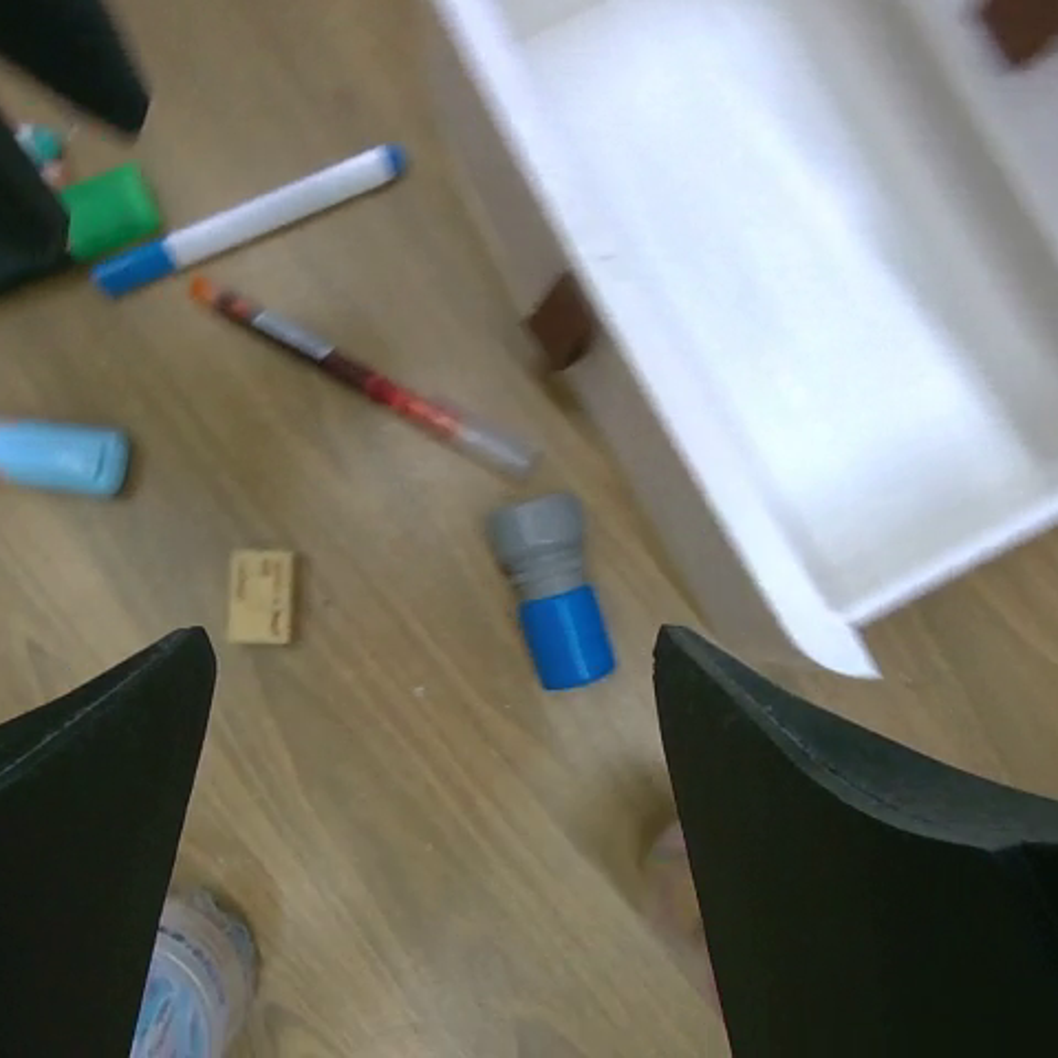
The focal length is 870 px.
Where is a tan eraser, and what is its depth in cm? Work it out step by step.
Location: (261, 574)
Endpoints: (259, 642), (262, 552)
Span in the image = √((262 - 259)² + (642 - 552)²) = 90 px
Real span ≈ 3.2 cm
Distance from the camera = focal length · real span / span in the image = 870 · 3.2 / 90 = 30.9 cm
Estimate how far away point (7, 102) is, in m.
0.335
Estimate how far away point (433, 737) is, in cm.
31.2
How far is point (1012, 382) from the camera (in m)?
0.312
